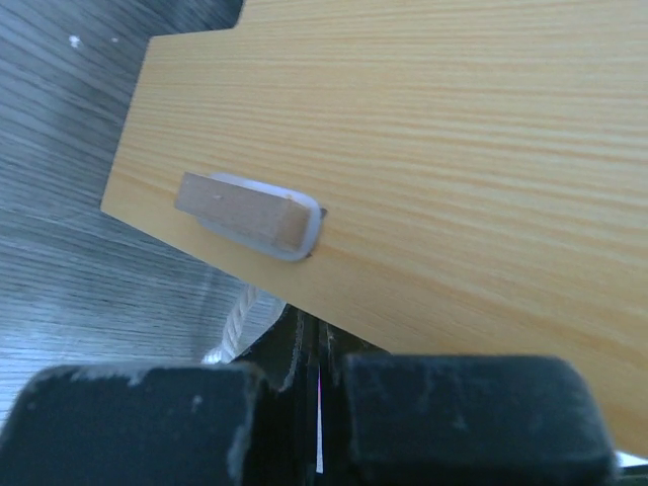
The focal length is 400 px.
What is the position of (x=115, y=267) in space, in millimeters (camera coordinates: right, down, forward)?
(-77, 8, 145)

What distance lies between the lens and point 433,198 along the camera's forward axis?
0.221ft

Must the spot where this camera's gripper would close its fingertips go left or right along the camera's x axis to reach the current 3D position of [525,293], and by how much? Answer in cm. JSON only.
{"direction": "right", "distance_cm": 3.3}

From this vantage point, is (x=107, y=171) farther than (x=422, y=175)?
Yes

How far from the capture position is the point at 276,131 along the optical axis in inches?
3.55

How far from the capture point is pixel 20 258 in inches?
4.78

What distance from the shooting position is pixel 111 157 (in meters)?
0.134

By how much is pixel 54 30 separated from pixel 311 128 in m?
0.089

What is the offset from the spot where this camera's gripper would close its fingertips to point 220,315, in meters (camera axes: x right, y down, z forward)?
(-0.047, 0.015, 0.040)

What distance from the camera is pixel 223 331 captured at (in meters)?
0.194

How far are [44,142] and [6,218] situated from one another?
25mm

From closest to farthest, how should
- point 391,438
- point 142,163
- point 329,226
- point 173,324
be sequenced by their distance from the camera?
point 391,438
point 329,226
point 142,163
point 173,324

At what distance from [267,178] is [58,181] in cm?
8.0

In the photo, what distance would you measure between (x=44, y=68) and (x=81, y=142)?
2.2 cm

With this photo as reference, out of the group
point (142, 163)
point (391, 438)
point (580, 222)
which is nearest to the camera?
point (391, 438)

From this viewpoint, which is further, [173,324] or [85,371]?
[173,324]

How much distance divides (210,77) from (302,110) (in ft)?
0.124

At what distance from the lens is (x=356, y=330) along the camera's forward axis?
0.074 meters

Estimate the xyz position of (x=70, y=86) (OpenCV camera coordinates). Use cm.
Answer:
(-7.8, -4.8, 12.0)

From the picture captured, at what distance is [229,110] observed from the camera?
101 millimetres

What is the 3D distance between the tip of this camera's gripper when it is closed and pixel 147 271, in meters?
0.067

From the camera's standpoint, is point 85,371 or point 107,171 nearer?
point 85,371

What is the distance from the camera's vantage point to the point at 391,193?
0.071 meters

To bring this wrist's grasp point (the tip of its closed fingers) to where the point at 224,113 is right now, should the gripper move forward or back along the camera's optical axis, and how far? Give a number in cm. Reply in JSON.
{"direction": "back", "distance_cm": 4.7}

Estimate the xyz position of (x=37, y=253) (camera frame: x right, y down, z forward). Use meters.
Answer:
(-0.091, 0.003, 0.125)

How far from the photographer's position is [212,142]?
0.336 feet
